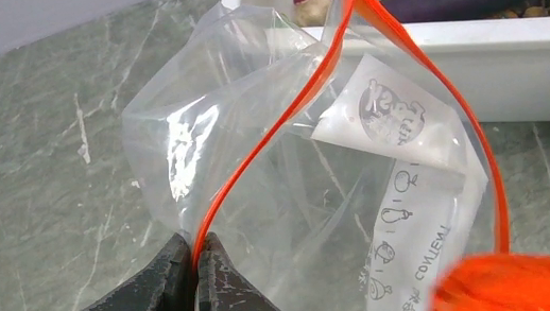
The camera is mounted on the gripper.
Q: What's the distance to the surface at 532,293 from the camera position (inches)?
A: 3.6 in
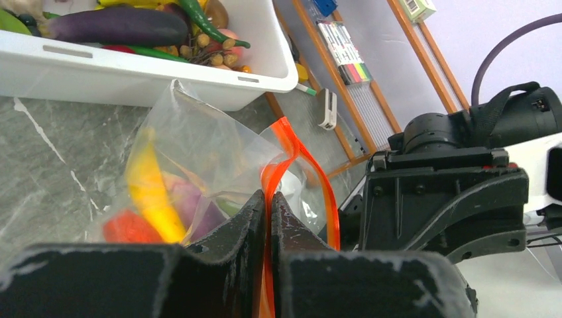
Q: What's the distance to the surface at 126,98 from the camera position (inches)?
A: 15.7 in
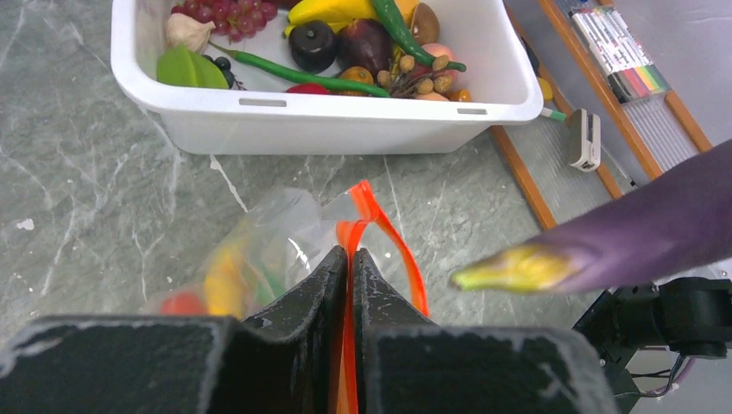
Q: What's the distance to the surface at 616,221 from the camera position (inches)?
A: 6.0 in
